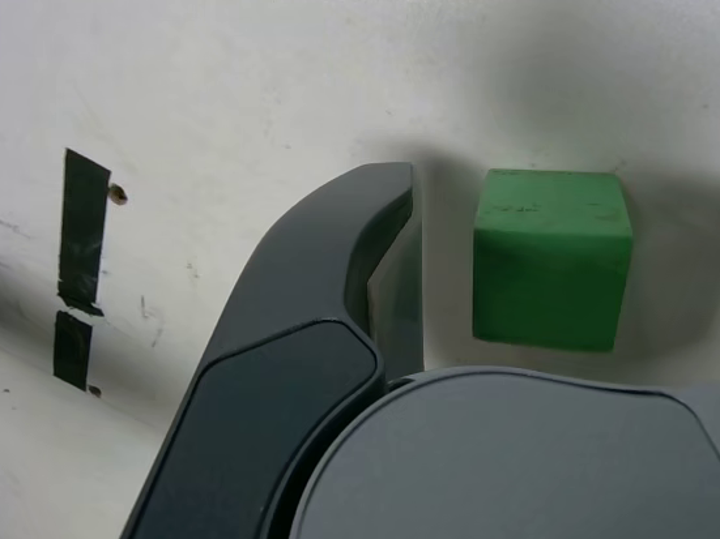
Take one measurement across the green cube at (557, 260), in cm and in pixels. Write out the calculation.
Real size ~ 3.5 cm
Edge pixels: (473, 256), (629, 264)
Apparent size = sqrt((629 - 473)**2 + (264 - 256)**2) = 156 px
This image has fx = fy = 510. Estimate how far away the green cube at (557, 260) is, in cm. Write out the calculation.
Depth = focal length * real size / apparent size = 510 * 3.5 / 156 = 11.4 cm
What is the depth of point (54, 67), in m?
0.184
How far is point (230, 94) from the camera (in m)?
0.174
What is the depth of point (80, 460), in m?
0.318
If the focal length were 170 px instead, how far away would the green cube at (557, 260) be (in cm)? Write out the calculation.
Depth = focal length * real size / apparent size = 170 * 3.5 / 156 = 3.8 cm
